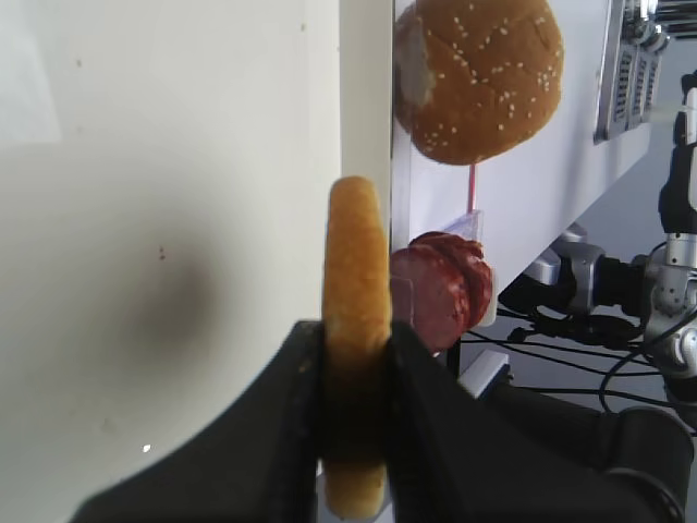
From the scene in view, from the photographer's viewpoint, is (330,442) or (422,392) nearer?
(422,392)

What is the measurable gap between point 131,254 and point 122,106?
47 mm

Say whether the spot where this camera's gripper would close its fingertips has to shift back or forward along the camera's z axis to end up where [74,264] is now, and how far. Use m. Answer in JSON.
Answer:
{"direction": "forward", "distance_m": 0.037}

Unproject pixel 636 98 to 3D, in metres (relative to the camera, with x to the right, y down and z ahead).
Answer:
(0.534, -0.255, 1.002)

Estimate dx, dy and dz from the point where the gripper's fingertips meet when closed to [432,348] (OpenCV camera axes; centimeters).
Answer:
(4.5, 3.4, 17.4)

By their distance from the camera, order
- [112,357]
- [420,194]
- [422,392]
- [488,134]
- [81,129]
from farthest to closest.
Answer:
[420,194]
[488,134]
[112,357]
[81,129]
[422,392]

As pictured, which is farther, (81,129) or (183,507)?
(81,129)

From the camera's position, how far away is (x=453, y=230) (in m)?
0.397

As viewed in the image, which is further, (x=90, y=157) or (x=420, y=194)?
(x=420, y=194)

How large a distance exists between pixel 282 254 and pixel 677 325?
69.8 centimetres

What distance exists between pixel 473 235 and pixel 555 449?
0.577ft

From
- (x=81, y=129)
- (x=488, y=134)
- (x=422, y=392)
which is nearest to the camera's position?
(x=422, y=392)

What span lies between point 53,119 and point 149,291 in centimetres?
6.3

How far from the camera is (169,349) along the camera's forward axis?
0.193m

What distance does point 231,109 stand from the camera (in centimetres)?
20.0

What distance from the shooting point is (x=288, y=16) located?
8.64 inches

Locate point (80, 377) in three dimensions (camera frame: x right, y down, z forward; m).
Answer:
(-0.083, 0.044, 0.166)

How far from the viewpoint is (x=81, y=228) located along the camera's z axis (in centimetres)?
15.8

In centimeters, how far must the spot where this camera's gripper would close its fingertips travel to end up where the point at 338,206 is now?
3.5

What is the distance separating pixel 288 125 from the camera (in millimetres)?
229

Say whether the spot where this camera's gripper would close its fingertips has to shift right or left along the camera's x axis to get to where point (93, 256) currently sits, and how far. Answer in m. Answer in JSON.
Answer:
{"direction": "left", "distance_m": 0.079}

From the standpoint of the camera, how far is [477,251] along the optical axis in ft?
0.973

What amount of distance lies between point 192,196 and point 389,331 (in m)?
0.111

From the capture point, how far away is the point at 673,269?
73.3 centimetres

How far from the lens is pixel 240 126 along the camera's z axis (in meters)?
0.206

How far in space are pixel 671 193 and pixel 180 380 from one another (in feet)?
2.364

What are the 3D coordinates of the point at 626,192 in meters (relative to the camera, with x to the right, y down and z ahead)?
(0.909, -0.143, 1.767)
